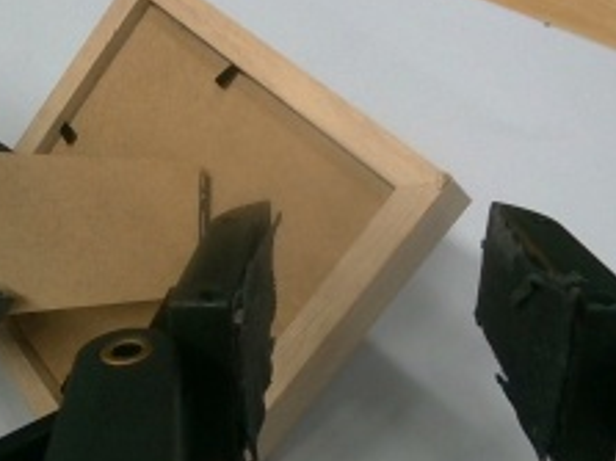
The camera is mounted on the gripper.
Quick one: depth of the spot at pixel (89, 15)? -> The depth is 12.8 in.
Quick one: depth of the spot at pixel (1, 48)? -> The depth is 12.4 in.
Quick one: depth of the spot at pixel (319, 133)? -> The depth is 6.1 in.
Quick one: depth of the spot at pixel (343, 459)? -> The depth is 7.0 in.
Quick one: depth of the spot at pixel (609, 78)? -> The depth is 10.5 in.
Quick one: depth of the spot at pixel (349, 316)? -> The depth is 5.5 in.
